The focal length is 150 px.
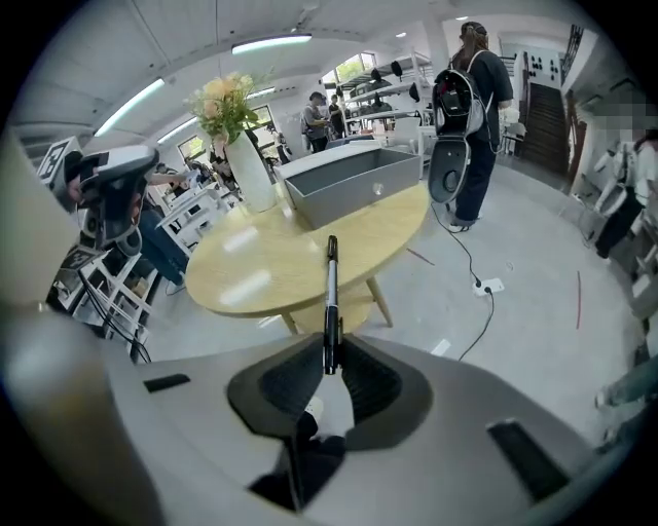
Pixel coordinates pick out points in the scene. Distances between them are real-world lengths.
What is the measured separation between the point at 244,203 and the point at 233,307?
1.486 ft

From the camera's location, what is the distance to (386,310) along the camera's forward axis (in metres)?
0.647

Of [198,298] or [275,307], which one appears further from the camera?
[198,298]

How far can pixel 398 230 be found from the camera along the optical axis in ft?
0.607

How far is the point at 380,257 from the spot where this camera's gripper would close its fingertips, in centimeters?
9.5

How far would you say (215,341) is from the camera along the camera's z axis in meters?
0.877

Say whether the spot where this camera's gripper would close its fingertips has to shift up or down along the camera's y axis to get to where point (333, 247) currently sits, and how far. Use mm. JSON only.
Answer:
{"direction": "up", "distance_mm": 64}

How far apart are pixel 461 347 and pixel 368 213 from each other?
0.826m

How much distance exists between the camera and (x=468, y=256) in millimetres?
903

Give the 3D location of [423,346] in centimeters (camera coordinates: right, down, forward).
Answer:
(43.3, 43.7, 63.2)

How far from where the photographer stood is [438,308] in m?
0.737

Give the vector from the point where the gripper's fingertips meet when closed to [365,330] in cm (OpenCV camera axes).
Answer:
(17.3, 33.9, 66.9)

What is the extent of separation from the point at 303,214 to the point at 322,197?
59 mm

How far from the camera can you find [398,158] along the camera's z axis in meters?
0.279

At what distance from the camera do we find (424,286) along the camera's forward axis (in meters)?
0.861

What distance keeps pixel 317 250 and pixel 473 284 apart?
3.413 ft

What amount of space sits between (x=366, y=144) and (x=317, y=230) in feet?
0.921

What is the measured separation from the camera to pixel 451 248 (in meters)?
0.994

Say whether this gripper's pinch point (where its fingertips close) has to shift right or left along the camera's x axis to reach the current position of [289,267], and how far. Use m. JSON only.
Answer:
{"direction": "left", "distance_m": 0.049}

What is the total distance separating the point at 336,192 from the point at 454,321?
2.918ft

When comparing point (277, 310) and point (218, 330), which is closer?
point (277, 310)

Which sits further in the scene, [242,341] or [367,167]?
[242,341]

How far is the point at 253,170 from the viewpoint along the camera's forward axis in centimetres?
28.6

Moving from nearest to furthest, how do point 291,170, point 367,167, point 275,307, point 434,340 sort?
point 275,307 → point 291,170 → point 367,167 → point 434,340

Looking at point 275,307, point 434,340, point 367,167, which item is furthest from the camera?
point 434,340

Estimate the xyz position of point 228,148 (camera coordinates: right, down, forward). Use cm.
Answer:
(-21.4, -22.1, 23.6)

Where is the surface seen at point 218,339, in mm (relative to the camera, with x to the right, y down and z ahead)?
(-843, 596, 884)
